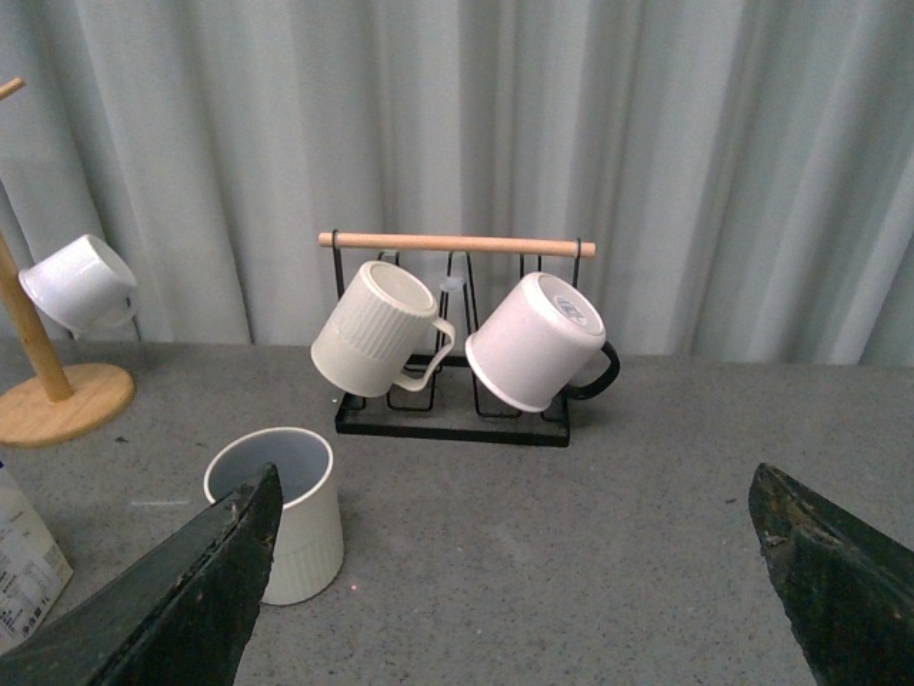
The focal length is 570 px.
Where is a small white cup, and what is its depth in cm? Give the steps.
Pixel: (376, 327)
Edges: (349, 392), (422, 283)
Size in the image = sqrt((422 - 349)^2 + (392 - 283)^2) = 131 px
Real size: about 11.6 cm
Depth = focal length * real size / size in the image = 570 * 11.6 / 131 = 50.5 cm
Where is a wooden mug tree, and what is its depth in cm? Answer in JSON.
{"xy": [62, 403], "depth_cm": 57.5}
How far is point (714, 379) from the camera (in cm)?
64.5
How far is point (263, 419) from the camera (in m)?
0.573
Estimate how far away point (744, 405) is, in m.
0.603
